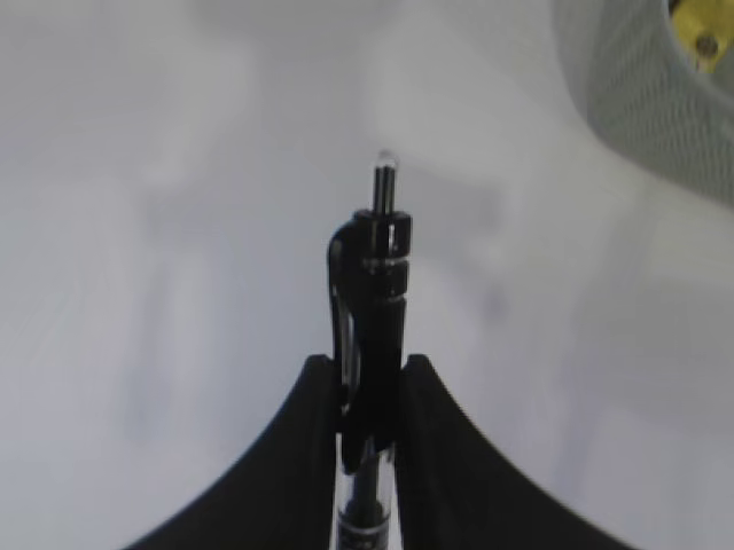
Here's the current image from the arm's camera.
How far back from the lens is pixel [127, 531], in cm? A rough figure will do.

Depth: 24 centimeters.

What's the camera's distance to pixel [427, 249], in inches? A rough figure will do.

10 inches from the camera.

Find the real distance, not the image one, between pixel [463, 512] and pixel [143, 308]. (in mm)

approx 220 millimeters

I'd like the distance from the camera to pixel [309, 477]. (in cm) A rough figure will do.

Estimated at 7 centimeters.

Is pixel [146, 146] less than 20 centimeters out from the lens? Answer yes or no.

No

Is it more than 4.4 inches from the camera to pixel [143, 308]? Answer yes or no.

Yes

